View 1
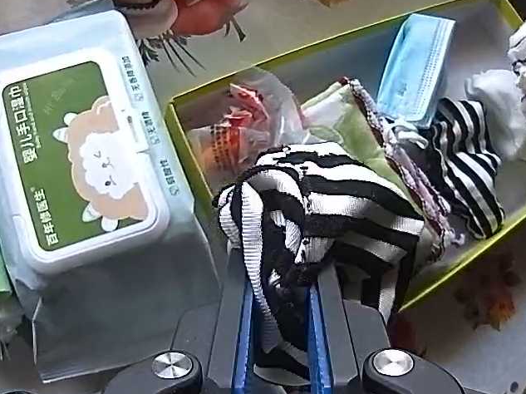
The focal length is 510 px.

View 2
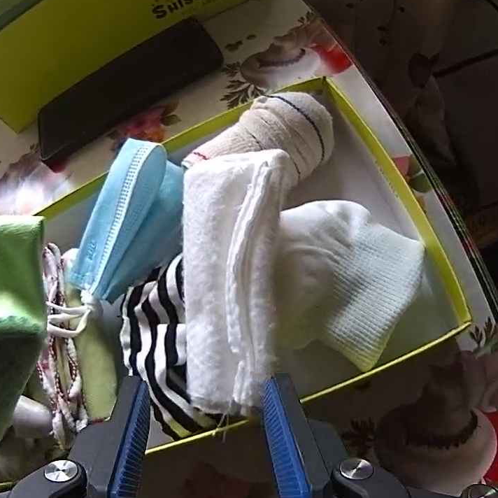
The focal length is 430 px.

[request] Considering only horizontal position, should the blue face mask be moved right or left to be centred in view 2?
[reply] right
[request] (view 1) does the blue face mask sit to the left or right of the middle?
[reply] right
